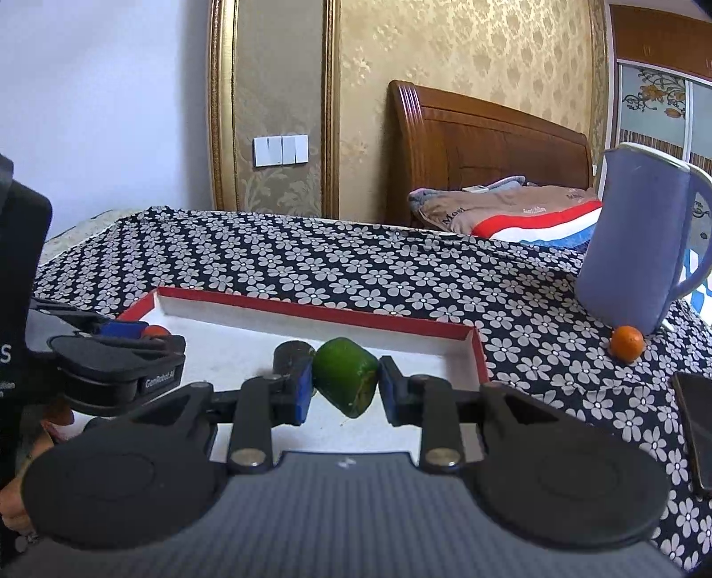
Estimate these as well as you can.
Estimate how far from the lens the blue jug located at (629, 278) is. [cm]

30.0 cm

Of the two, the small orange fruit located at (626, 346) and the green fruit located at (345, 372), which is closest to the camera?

the green fruit

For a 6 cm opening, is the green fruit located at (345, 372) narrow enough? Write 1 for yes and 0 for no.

1

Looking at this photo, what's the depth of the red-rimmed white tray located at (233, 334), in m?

0.302 m

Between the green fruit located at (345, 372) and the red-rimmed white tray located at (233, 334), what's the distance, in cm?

20.4 cm

